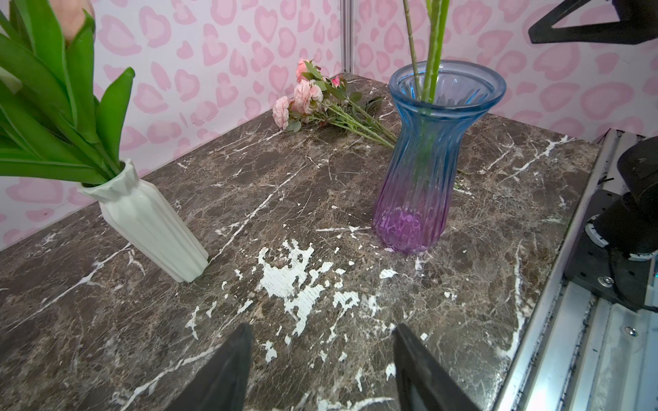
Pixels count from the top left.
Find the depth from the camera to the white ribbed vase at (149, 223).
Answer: Looks like 26.7 centimetres.
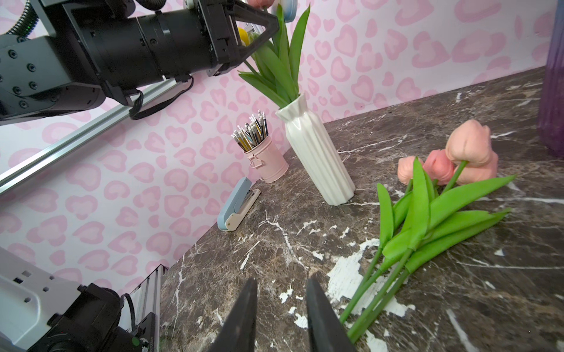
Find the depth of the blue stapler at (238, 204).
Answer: Looks like 52.9 centimetres.
